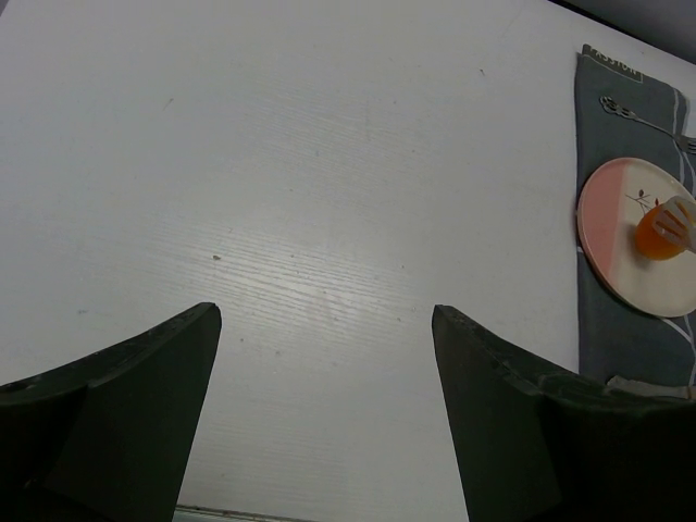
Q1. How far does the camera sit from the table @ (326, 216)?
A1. The camera is 43.7 cm from the table @ (326, 216).

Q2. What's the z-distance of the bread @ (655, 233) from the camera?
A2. About 49.7 cm.

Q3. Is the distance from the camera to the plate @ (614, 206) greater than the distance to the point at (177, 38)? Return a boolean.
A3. True

